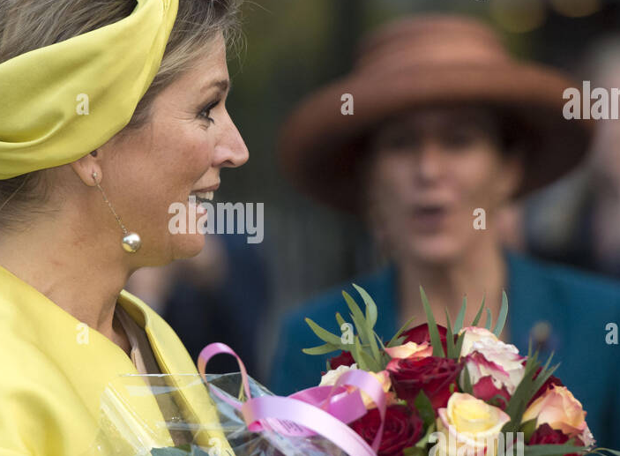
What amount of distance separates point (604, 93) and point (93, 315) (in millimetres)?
5098

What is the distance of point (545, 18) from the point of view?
1168 cm

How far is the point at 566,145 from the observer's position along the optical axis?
187 inches

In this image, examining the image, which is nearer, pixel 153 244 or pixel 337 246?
pixel 153 244

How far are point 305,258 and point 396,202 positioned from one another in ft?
17.1

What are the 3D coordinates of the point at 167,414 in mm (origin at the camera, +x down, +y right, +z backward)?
(323, -247, -2256)

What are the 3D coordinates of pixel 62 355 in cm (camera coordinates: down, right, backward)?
(23, -45, -235)

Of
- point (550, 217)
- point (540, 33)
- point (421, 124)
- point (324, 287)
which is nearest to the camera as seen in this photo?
point (421, 124)

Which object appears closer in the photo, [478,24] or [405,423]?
[405,423]

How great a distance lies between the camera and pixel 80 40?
7.37 feet

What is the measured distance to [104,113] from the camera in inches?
90.6

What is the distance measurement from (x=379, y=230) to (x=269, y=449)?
8.96 feet

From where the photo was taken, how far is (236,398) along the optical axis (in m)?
2.27

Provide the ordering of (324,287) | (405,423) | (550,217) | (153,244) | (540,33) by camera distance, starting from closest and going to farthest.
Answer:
1. (405,423)
2. (153,244)
3. (550,217)
4. (324,287)
5. (540,33)

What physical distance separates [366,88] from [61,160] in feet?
8.05

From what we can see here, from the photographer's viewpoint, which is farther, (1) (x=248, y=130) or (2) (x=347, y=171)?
(1) (x=248, y=130)

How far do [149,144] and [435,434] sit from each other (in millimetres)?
784

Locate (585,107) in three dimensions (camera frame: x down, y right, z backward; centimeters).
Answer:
(-49, 112, -544)

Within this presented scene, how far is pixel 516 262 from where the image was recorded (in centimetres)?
461

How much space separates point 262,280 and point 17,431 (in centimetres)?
546

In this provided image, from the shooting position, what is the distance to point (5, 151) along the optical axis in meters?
2.29

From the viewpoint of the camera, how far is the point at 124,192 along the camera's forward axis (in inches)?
98.2

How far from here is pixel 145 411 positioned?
7.31ft
